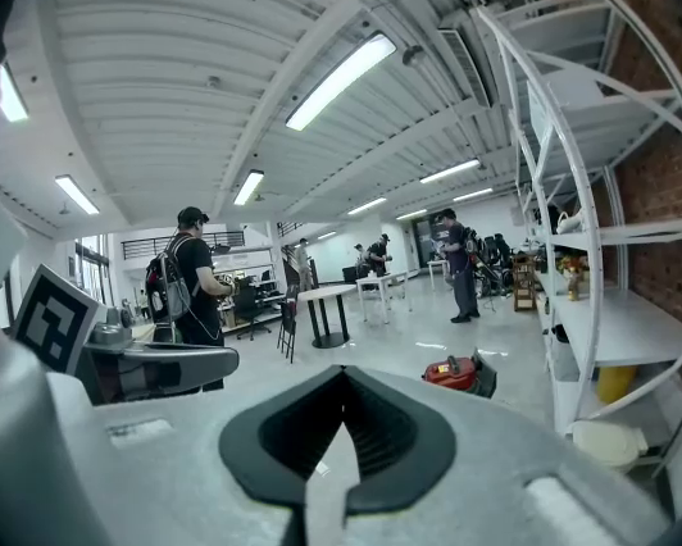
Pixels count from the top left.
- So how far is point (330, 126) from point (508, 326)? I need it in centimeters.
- 336.5 cm
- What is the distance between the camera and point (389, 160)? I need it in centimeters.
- 328.7 cm
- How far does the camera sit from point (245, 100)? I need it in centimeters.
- 146.8 cm
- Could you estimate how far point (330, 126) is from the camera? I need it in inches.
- 85.3 in
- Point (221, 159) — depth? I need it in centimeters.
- 229.3 cm
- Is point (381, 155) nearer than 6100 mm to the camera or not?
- yes
